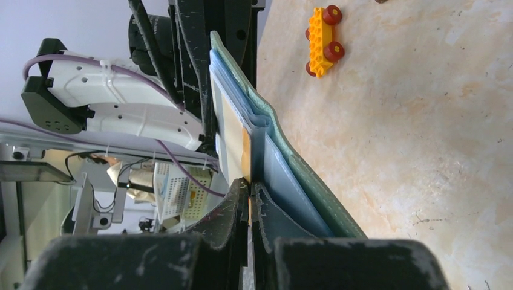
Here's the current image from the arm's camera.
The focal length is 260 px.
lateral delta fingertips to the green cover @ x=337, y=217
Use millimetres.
31 millimetres to the right
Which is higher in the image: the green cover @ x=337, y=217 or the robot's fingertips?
the robot's fingertips
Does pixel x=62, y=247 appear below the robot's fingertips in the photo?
yes
